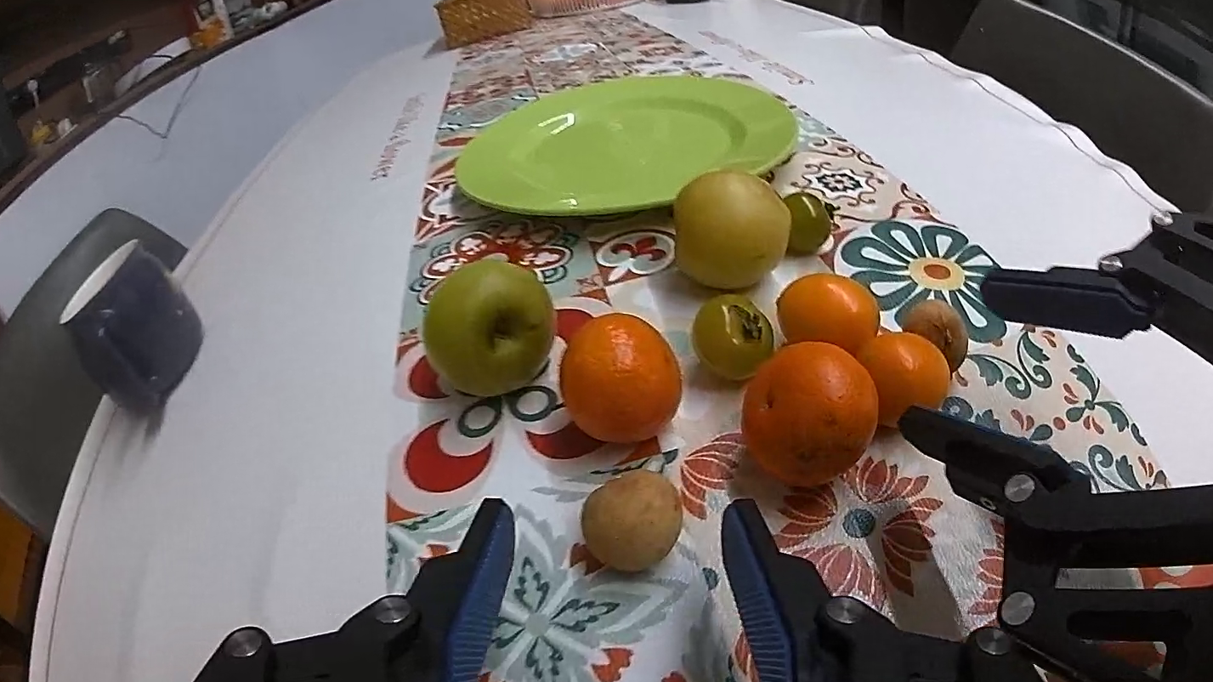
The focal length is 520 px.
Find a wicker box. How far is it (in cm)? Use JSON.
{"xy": [484, 9], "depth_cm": 72.6}
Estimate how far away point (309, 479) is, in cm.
18.3
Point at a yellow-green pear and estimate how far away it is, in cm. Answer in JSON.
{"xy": [730, 230], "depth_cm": 18.5}
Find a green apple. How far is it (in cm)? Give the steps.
Position in the image: (488, 328)
Endpoints: (426, 353), (552, 303)
Span in pixels = sqrt((552 - 426)**2 + (353 - 303)**2) = 136 px
Physical span ~ 4.7 cm
Depth = focal length * physical span / span in pixels = 520 * 4.7 / 136 = 18.0 cm
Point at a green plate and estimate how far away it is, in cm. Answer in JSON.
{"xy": [624, 141], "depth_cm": 32.4}
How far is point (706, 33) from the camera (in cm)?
56.0
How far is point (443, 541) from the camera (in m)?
0.158
